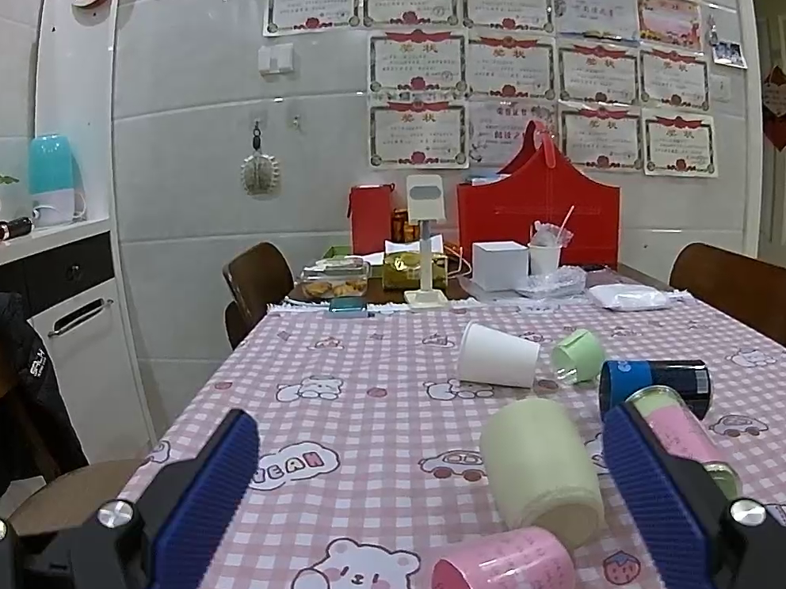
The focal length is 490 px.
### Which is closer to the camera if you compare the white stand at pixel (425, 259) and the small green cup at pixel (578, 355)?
small green cup

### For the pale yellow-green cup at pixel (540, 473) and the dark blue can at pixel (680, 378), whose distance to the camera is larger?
dark blue can

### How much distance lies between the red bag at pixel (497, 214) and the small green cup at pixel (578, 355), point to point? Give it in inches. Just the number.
27.4

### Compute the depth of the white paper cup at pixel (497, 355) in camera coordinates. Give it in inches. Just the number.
21.5

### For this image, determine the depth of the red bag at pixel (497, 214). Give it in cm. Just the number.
118.7

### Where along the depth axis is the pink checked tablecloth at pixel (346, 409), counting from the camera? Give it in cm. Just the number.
51.0

